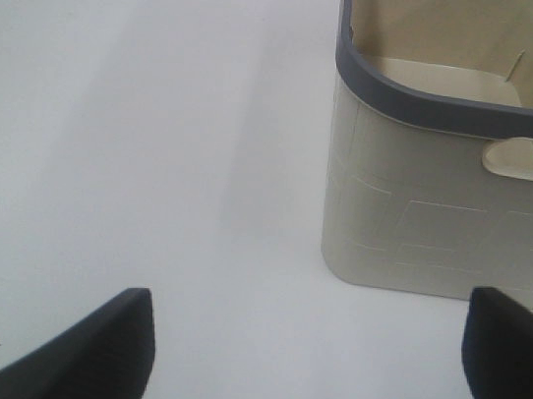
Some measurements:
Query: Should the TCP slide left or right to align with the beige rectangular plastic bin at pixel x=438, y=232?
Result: right
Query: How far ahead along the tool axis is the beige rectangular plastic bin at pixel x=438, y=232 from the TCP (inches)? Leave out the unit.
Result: 7.2
